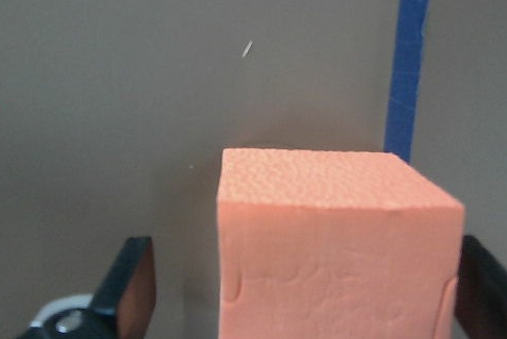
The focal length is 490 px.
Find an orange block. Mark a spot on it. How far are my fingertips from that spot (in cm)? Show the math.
Where the fingertips would meet: at (298, 251), depth ≈ 15.9 cm
Orange block: at (341, 241), depth ≈ 11.3 cm
Ahead = object depth - fingertip depth = 11.3 - 15.9 = -4.6 cm
Right of the fingertips ≈ 0.7 cm
Down from the fingertips ≈ -1.4 cm
Straight-line distance = √(ahead² + right² + down²) = √((-4.6)² + 0.7² + (-1.4)²) = 4.9 cm
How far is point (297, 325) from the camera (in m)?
0.116
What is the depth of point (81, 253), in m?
0.173
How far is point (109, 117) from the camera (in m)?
0.165
